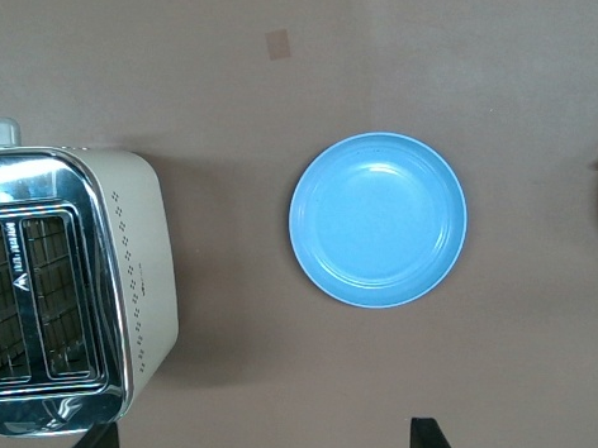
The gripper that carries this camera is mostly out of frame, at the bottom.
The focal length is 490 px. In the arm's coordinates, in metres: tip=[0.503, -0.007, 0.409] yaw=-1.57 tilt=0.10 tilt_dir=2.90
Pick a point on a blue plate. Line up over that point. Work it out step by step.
Blue plate: at (378, 211)
Where the gripper would land: (298, 232)
Error right in the picture ≈ 0.091 m
Error up in the picture ≈ 0.020 m
Picture right, in the arm's axes = (cos(yaw), sin(yaw)) = (cos(-1.57), sin(-1.57)) = (0.001, -1.000)
Picture up, in the arm's axes = (-sin(yaw), cos(yaw)) = (1.000, 0.001)
Move = error right × picture right + error up × picture up = 0.091 × (0.001, -1.000) + 0.020 × (1.000, 0.001) = (0.020, -0.091) m
Target = tip + move = (0.503, -0.007) + (0.020, -0.091) = (0.523, -0.098) m
Distance to move = √(0.020² + (-0.091)²) = 0.093 m
Lined up before moving (within 0.02 m)? 0.093 ≥ 0.02, so no
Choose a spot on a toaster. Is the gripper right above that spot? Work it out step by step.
Toaster: at (48, 247)
Where the gripper would land: (298, 232)
Error right in the picture ≈ -0.208 m
Error up in the picture ≈ 0.015 m (measured parallel to the ground, though from here the point appears below the landing spot)
Picture right, in the arm's axes = (cos(yaw), sin(yaw)) = (cos(-1.57), sin(-1.57)) = (0.001, -1.000)
Picture up, in the arm's axes = (-sin(yaw), cos(yaw)) = (1.000, 0.001)
Move = error right × picture right + error up × picture up = -0.208 × (0.001, -1.000) + 0.015 × (1.000, 0.001) = (0.015, 0.208) m
Target = tip + move = (0.503, -0.007) + (0.015, 0.208) = (0.518, 0.201) m
Distance to move = √(0.015² + 0.208²) = 0.209 m
Lined up (within 0.02 m)? 0.209 ≥ 0.02, so no
